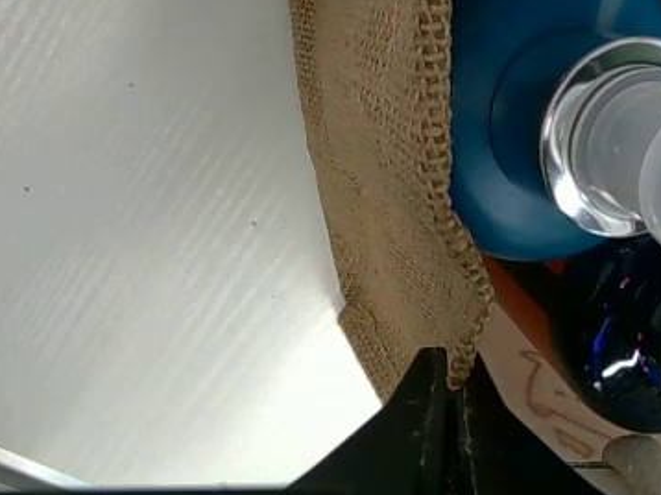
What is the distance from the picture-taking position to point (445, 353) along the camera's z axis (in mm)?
128

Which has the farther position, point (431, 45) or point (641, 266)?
point (641, 266)

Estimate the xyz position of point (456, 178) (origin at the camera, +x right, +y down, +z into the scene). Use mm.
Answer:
(21, -11, 116)

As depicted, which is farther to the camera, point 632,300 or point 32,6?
point 32,6

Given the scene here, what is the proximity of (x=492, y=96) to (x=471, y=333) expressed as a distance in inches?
1.47

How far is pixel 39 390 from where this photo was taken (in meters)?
0.277

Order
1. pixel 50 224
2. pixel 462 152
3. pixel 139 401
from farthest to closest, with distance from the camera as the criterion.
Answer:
1. pixel 139 401
2. pixel 50 224
3. pixel 462 152

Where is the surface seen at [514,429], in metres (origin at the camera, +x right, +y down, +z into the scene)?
(0.025, 0.025, 0.095)

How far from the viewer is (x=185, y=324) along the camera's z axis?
0.276m

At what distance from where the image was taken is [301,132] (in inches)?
10.15

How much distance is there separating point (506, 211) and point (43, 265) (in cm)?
19.3

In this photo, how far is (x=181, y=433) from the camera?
0.952ft

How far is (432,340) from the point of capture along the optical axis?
0.139 meters

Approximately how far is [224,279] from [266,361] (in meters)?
0.037

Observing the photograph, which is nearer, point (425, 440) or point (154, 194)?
point (425, 440)

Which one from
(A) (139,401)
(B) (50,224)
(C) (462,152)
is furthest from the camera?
(A) (139,401)

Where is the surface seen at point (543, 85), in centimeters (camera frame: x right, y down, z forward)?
(3.2, -2.4, 10.5)

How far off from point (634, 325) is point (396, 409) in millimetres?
57

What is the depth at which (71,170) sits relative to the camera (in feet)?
0.832

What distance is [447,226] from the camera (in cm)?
11.0

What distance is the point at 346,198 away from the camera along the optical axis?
8.18 inches

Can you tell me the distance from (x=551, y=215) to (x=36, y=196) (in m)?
0.191

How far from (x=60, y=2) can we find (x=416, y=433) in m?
0.196
